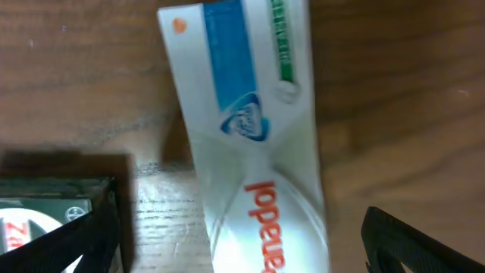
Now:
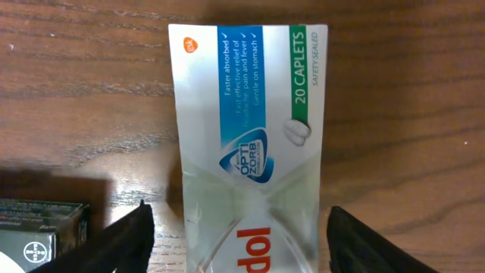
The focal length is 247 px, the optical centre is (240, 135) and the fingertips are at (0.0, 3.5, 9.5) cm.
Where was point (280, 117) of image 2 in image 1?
[270, 80]
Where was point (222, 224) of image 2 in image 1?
[231, 182]
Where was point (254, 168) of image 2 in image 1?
[251, 129]
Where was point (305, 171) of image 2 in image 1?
[299, 125]
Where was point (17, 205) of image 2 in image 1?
[55, 181]
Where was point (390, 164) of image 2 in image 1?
[389, 120]
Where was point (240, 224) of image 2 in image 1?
[246, 180]
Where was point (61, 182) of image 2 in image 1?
[89, 159]
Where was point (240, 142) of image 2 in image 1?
[236, 107]
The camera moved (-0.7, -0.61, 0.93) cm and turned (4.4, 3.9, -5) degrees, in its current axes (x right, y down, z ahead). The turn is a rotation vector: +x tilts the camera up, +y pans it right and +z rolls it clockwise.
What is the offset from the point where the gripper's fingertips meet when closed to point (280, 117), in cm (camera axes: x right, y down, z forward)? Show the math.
In image 1: (270, 80)
Lens distortion: small
Without the rotation = (270, 80) rotated by (-4.4, -3.9, 5) degrees = (257, 102)
Disparity in x = 257 - 280 = -23 px
Pixels from centre = 257 - 240 = 17 px
Depth = (focal length * move right - pixels from centre * move ahead) / disparity = (247 * (-0.7) - 17 * 0.93) / (-23) = (-172.9 - 15.81) / (-23) = -188.71 / (-23) = 8.2 cm
Right of the camera = (x - centre x) * depth / focal length = (280 - 240) * 8.2 / 247 = 1.3 cm
Down from the camera = (y - centre y) * depth / focal length = (117 - 135) * 8.2 / 247 = -0.6 cm
Offset = (right, down, depth) - fingertips = (1.3, -0.6, 8.2) - (0.0, 3.5, 9.5) = (1.3, -4.1, -1.3) cm
Between the fingers? no
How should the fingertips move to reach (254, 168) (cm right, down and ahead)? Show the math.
In image 1: (251, 129)
Lens distortion: small
Without the rotation = (251, 129) rotated by (-4.4, -3.9, 5) degrees = (234, 148)
Disparity in x = 234 - 254 = -20 px
Pixels from centre = 234 - 240 = -6 px
Depth = (focal length * move right - pixels from centre * move ahead) / disparity = (247 * (-0.7) - (-6) * 0.93) / (-20) = (-172.9 - (-5.58)) / (-20) = -167.32 / (-20) = 8.4 cm
Right of the camera = (x - centre x) * depth / focal length = (254 - 240) * 8.4 / 247 = 0.5 cm
Down from the camera = (y - centre y) * depth / focal length = (168 - 135) * 8.4 / 247 = 1.1 cm
Offset = (right, down, depth) - fingertips = (0.5, 1.1, 8.4) - (0.0, 3.5, 9.5) = (0.5, -2.4, -1.1) cm
Between the fingers? no
